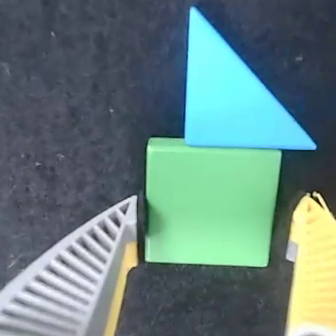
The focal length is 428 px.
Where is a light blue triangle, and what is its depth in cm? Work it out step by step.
Location: (227, 92)
Opposite edges: (184, 139), (256, 75)
Span in pixels = sqrt((256 - 184)**2 + (139 - 75)**2) = 96 px
True span ~ 2.4 cm
Depth = focal length * true span / span in pixels = 428 * 2.4 / 96 = 10.7 cm
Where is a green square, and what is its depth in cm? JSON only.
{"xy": [211, 199], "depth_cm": 11.7}
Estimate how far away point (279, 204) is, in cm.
12.3
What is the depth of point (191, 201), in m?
0.12
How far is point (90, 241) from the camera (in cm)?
10.3
